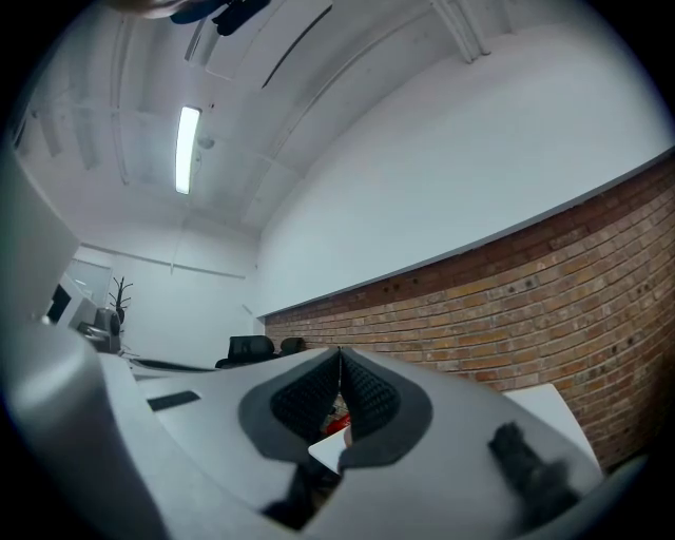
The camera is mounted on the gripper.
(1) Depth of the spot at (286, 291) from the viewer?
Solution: Approx. 5.6 feet
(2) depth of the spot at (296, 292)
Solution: Approx. 5.0 feet
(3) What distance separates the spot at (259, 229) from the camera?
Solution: Approx. 10.2 feet
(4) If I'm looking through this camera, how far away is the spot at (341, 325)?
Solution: Approx. 4.0 feet
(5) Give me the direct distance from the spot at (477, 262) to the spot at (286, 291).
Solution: Approx. 5.5 feet
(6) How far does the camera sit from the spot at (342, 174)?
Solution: Approx. 4.4 feet
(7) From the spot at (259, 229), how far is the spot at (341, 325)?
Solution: Approx. 9.4 feet
